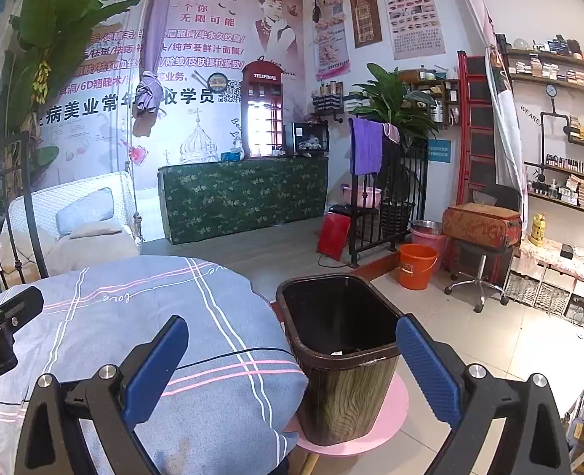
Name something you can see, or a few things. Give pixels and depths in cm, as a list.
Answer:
- pink stool (390, 411): 50.5 cm
- worktop (209, 323): 35.7 cm

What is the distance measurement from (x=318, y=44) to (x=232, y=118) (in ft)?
5.19

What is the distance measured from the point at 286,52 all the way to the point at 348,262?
9.500 feet

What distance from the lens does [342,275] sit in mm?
618

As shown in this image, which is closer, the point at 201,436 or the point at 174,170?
the point at 201,436

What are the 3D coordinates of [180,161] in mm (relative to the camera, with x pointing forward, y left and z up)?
(2525, 1192, 824)

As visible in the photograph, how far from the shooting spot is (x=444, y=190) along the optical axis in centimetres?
201.0

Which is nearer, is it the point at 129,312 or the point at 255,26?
the point at 129,312

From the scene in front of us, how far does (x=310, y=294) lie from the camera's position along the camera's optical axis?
611 mm

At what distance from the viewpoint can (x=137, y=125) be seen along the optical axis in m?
2.14

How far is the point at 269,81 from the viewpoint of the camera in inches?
107.45

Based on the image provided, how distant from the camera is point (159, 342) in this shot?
0.08m

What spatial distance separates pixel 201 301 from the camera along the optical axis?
17.30 inches

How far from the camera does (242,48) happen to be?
251.1cm

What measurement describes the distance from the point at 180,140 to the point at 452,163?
105.69 inches

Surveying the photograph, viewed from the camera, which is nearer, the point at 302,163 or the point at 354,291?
the point at 354,291

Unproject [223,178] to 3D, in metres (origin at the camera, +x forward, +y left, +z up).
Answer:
(2.410, 0.663, 0.577)

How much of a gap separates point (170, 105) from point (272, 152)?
134.8cm
